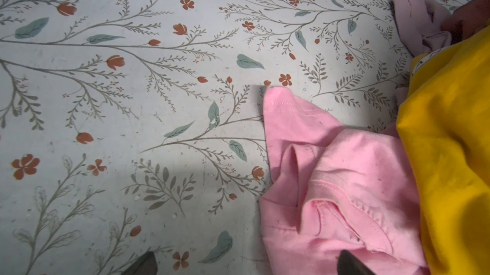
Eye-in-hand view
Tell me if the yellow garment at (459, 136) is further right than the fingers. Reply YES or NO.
YES
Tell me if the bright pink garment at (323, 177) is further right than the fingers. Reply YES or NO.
YES
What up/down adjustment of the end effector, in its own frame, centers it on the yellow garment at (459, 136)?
up by 41 mm
